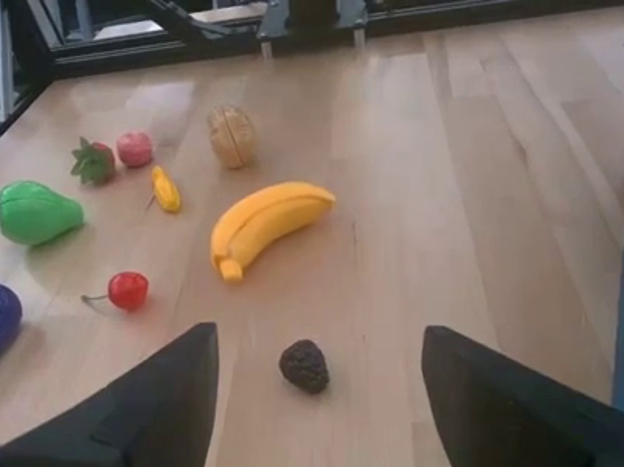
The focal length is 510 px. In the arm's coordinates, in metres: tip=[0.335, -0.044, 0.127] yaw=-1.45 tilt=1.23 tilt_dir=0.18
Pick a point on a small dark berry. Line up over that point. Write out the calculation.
Small dark berry: at (301, 359)
Going straight down, the gripper lands: below the picture
Error right in the picture ~ -0.012 m
Error up in the picture ~ 0.098 m
Picture right, in the arm's axes = (cos(yaw), sin(yaw)) = (cos(-1.45), sin(-1.45)) = (0.121, -0.993)
Picture up, in the arm's axes = (-sin(yaw), cos(yaw)) = (0.993, 0.121)
Move = error right * picture right + error up * picture up = -0.012 * (0.121, -0.993) + 0.098 * (0.993, 0.121) = (0.096, 0.024) m
Target = tip + move = (0.335, -0.044) + (0.096, 0.024) = (0.431, -0.020) m
Length of the move = sqrt(0.096**2 + 0.024**2) = 0.099 m
Lined up already (within 0.02 m)? 0.099 >= 0.02, so no
